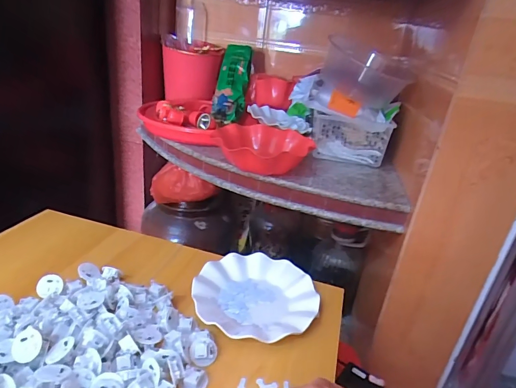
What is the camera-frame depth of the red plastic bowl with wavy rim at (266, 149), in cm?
83.9
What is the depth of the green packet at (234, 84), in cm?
107.8
